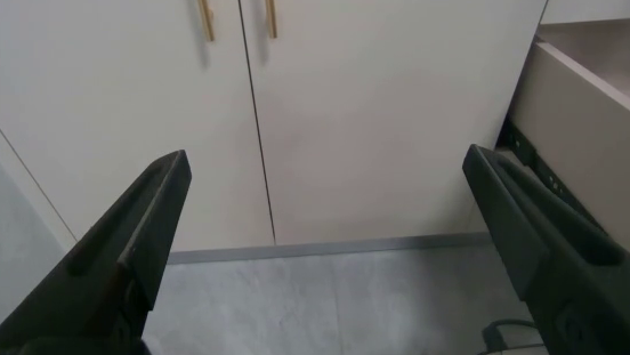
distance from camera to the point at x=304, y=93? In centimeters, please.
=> I'd estimate 54.1 centimeters.
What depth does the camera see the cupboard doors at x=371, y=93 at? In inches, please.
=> Roughly 21.7 inches from the viewpoint.
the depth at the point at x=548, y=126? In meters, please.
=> 0.523 meters, roughly.
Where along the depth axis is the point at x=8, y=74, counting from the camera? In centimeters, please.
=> Close to 47.7 centimeters.
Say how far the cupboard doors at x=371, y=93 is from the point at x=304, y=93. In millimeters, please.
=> Close to 99 millimeters.
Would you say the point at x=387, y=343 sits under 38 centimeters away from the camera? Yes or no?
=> No
